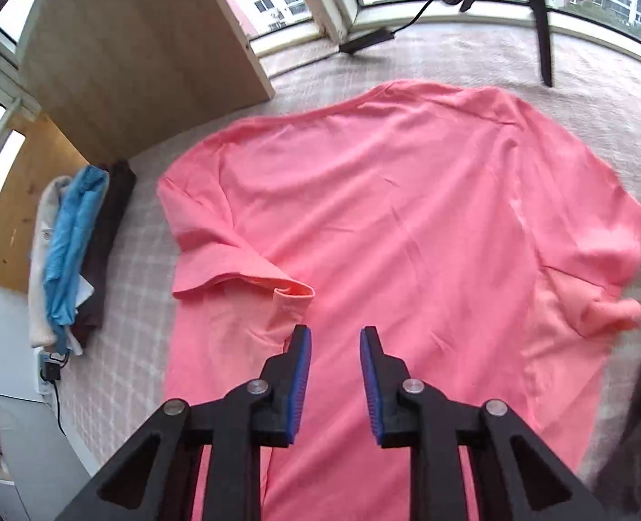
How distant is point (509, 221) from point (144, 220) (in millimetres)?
371

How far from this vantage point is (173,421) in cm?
6.0

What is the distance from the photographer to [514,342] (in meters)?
0.112

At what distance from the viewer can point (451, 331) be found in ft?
0.421

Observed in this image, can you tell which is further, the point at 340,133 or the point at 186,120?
the point at 186,120

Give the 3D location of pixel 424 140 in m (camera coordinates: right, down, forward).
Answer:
(0.071, -0.084, 0.172)

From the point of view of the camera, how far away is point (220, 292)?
0.196 meters

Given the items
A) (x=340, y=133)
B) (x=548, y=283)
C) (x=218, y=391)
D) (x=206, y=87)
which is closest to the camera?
(x=548, y=283)

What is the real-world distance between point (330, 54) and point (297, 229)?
0.232 m

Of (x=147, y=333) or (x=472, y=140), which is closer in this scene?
(x=472, y=140)

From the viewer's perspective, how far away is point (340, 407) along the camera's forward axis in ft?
0.452

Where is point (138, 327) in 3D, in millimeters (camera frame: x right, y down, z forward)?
(-191, 70, 241)

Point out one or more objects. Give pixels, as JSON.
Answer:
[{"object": "wooden board", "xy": [121, 35]}]

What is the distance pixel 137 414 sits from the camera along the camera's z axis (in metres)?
0.209

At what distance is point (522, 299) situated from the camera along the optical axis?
11.7 centimetres

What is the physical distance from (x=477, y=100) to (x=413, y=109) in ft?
0.173

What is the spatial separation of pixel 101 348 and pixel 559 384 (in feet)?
1.495

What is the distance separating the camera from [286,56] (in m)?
0.299
